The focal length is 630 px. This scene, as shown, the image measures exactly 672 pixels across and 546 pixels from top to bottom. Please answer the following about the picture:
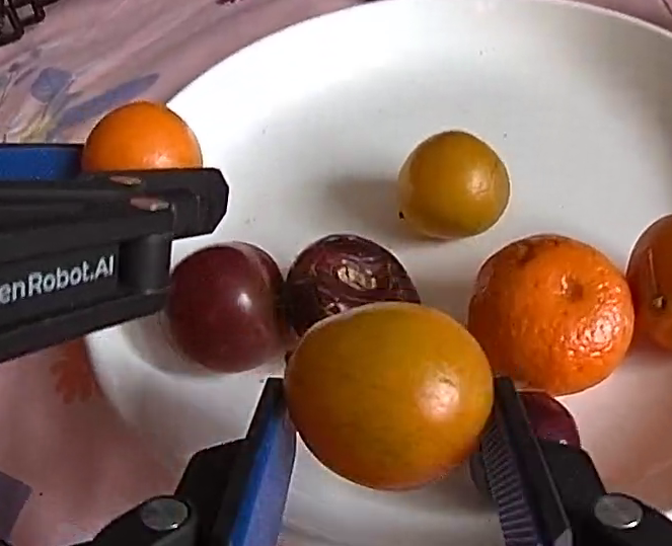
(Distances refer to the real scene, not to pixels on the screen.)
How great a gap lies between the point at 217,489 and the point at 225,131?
19.7 centimetres

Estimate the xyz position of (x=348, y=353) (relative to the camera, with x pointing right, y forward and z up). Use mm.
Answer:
(2, 107, -14)

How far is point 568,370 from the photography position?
0.485 ft

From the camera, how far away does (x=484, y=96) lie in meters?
0.263

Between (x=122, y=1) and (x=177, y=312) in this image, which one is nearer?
(x=177, y=312)

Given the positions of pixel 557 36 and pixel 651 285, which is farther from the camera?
pixel 557 36

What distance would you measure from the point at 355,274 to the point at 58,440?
0.387 feet

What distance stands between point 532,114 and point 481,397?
180 millimetres

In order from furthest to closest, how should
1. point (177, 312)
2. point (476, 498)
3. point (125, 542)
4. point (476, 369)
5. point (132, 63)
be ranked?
point (132, 63) > point (177, 312) > point (476, 498) > point (476, 369) > point (125, 542)

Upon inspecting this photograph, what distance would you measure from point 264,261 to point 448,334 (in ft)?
0.271

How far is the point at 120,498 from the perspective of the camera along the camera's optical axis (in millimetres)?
178

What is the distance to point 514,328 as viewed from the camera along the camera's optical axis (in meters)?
0.152

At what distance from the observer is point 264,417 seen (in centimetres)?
10.9

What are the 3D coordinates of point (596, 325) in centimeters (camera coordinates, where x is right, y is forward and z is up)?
(6.5, 14.8, -1.4)

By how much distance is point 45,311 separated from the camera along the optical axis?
0.085m

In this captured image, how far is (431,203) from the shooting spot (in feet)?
0.649

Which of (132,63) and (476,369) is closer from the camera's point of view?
(476,369)

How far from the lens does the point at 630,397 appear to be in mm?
164

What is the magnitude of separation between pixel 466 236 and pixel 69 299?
14.3cm

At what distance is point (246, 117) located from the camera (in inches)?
10.54

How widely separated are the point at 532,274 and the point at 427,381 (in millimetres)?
65

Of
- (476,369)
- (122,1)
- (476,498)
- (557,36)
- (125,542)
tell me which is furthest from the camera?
(122,1)

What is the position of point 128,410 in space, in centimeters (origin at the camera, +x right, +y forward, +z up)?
(-5.7, 16.0, -3.7)
